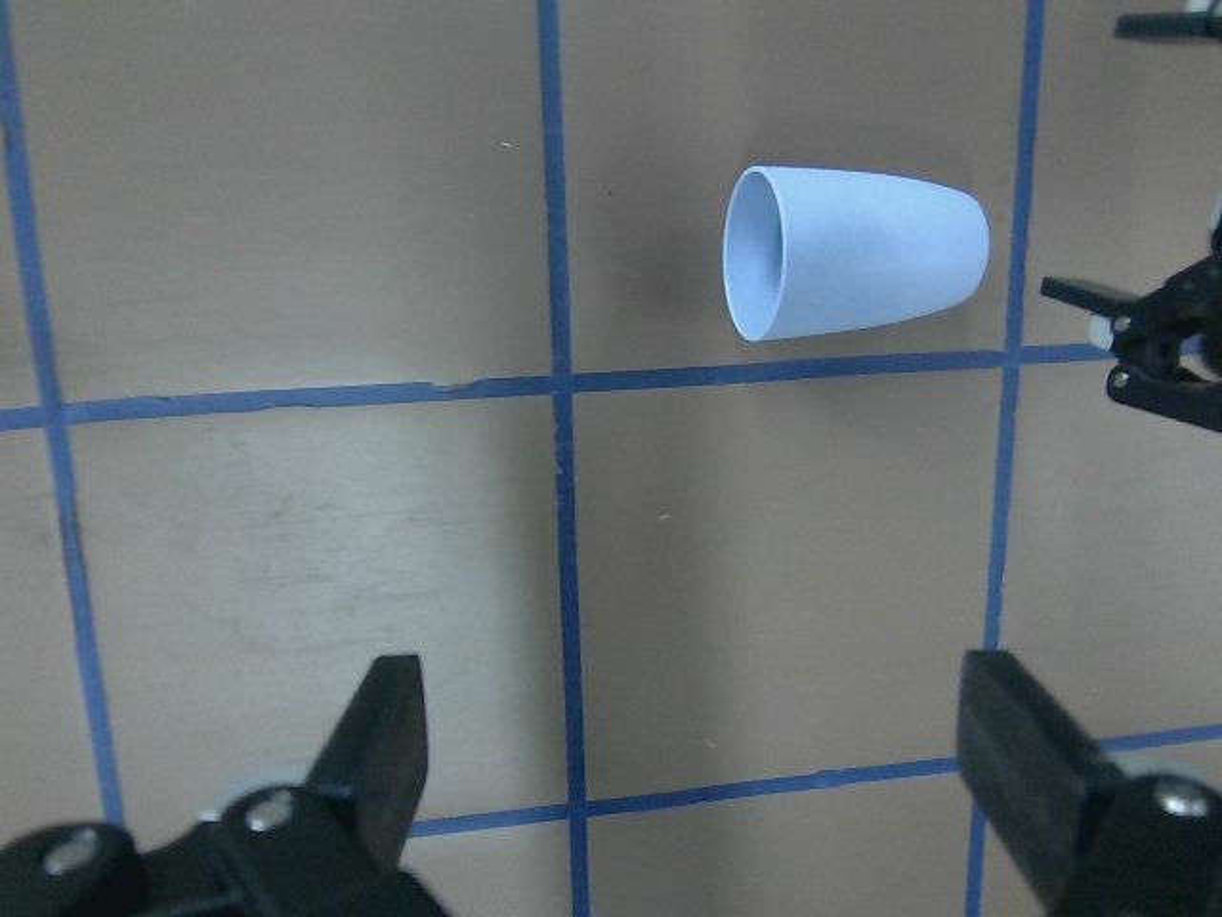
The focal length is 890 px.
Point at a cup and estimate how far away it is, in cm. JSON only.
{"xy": [829, 249], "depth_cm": 39.0}
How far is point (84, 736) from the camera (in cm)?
44.1
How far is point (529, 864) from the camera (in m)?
0.470
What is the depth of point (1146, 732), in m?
0.564
